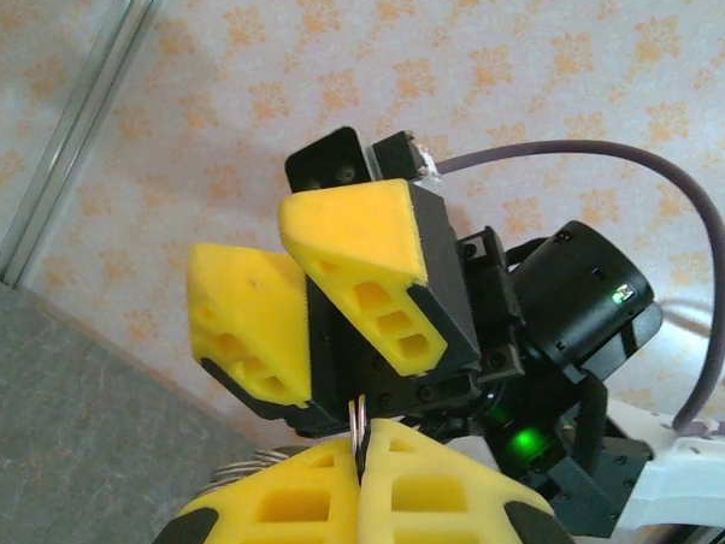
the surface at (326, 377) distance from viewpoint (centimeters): 17.8
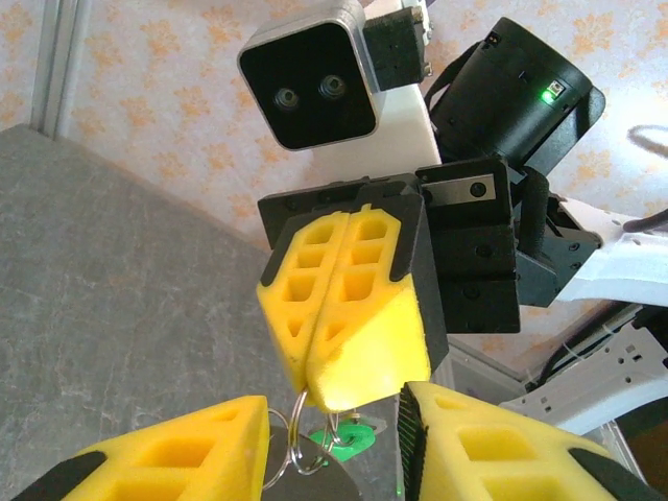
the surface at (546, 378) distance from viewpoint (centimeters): 81.4
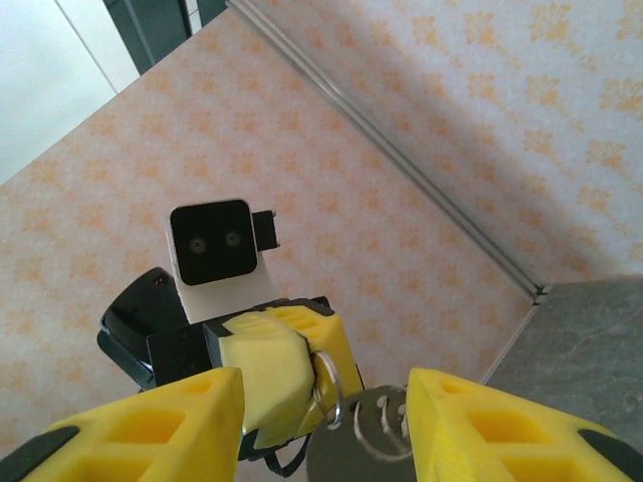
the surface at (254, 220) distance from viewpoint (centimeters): 22.2
